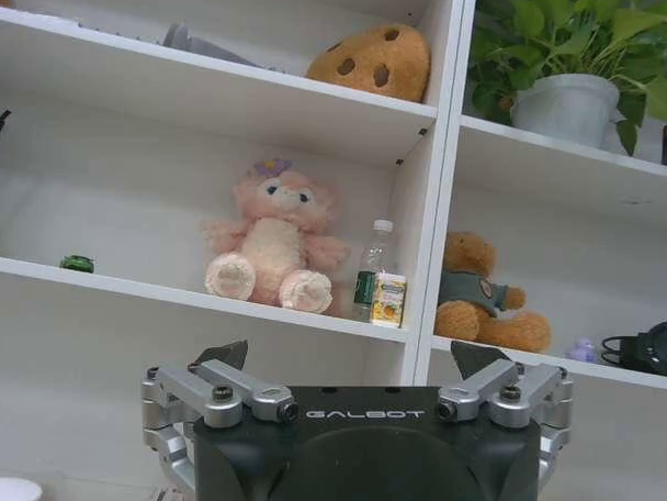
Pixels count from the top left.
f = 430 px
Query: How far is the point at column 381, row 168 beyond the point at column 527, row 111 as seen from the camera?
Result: Approx. 123 mm
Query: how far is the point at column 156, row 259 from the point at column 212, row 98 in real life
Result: Approx. 315 mm
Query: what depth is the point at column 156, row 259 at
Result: Approx. 804 mm
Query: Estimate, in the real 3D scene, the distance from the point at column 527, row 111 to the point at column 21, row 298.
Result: Approx. 966 mm
